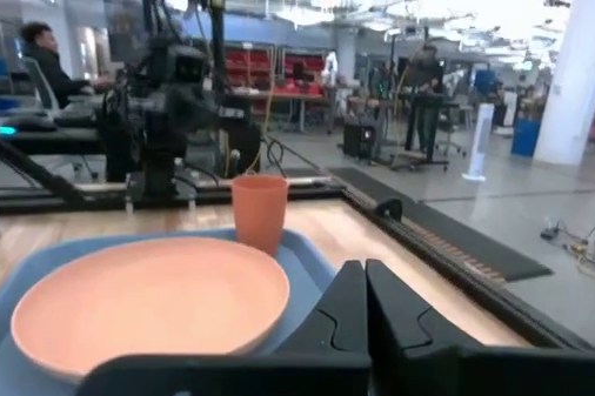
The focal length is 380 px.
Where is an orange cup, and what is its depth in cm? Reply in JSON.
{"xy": [259, 189], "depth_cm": 53.4}
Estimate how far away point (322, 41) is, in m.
5.522
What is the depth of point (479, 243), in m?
2.934
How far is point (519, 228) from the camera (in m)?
3.325
